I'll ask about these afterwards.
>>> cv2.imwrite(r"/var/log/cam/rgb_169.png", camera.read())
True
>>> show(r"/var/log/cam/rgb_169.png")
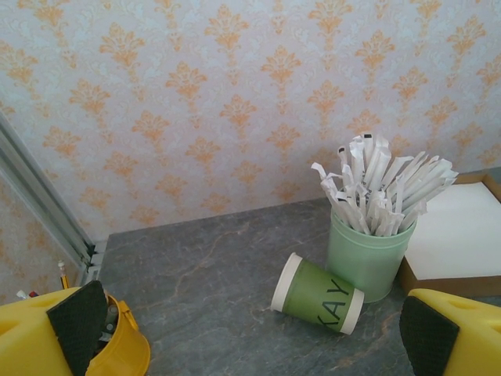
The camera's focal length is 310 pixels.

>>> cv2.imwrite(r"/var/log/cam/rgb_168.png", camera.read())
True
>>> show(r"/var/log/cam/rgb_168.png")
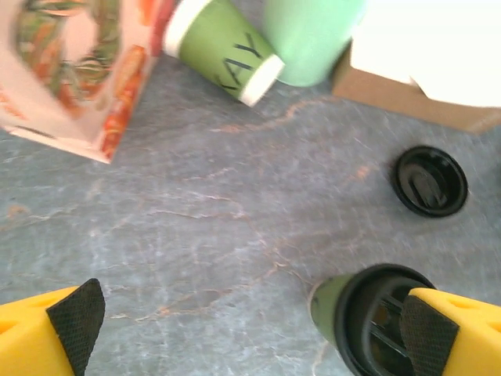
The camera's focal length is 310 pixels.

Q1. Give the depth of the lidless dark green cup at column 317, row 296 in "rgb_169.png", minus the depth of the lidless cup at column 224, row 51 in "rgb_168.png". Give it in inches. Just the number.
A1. 3.9

